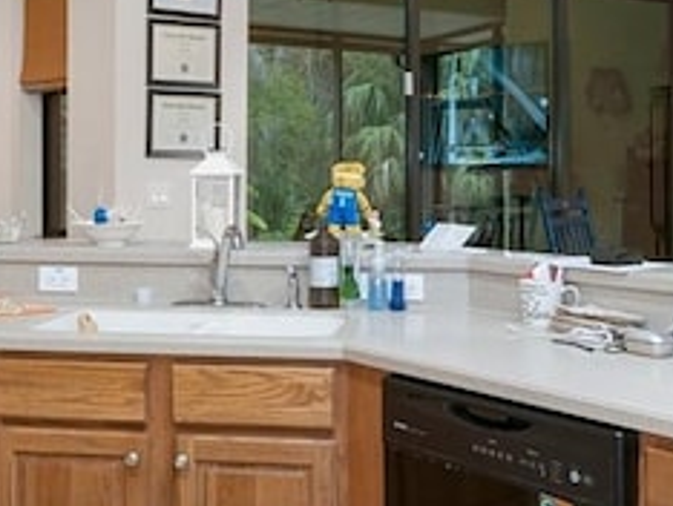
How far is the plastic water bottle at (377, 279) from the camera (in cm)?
302.7
